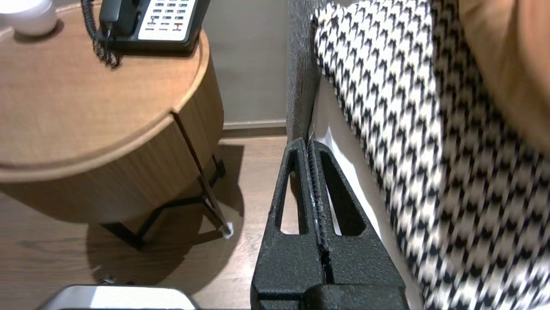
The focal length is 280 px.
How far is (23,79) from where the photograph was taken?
0.43 meters

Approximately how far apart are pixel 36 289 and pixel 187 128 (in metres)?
0.83

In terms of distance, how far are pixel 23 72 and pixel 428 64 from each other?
0.60 m

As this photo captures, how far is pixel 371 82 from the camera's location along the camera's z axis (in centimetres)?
33.1

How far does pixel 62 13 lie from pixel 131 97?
0.32 metres

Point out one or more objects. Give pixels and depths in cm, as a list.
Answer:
- houndstooth pillow [387, 86]: 31.5 cm

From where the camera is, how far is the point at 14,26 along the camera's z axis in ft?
1.48

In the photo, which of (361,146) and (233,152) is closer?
(361,146)

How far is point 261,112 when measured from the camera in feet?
3.31

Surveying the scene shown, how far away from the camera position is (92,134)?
14.72 inches

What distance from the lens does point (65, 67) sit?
45.0 cm

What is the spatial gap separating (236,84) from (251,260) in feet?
1.85

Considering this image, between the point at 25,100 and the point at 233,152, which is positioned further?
the point at 233,152

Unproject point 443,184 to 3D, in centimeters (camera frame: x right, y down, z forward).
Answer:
(15.1, 2.7, 24.8)

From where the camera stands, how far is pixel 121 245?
0.88 m

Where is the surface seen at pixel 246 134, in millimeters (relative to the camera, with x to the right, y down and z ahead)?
(-126, -82, 1116)

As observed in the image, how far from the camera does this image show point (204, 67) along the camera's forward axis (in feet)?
1.49
